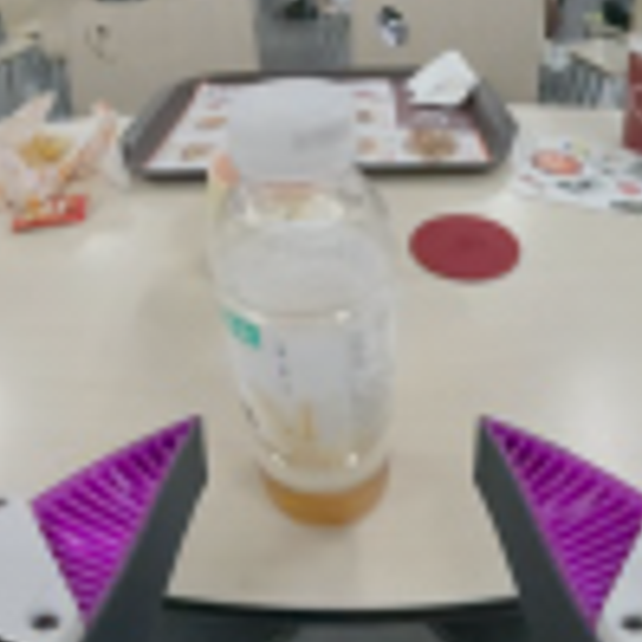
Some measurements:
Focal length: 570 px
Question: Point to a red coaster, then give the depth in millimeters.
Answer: (463, 249), 442 millimeters

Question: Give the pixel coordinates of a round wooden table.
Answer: No round wooden table in view, so I can't say.

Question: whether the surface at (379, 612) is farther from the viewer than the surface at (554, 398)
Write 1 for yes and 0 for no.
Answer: 0

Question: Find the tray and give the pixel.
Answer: (385, 139)

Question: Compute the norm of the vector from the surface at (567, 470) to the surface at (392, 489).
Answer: They're about 183 millimeters apart.

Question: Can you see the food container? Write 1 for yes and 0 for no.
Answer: 1

